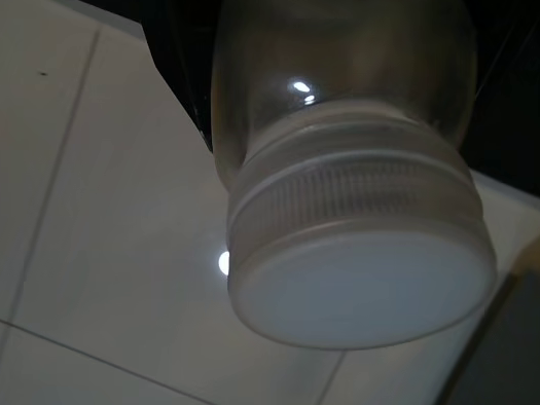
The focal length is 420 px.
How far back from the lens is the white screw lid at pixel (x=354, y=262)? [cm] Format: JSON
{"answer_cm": 6.0}
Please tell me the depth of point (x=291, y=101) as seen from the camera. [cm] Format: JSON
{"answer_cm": 6.6}
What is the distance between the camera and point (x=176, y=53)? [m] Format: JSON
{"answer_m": 0.074}
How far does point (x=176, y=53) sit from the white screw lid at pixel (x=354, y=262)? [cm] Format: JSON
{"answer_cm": 4.7}
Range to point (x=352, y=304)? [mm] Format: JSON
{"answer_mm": 68}
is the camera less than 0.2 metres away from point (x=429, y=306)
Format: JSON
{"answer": true}
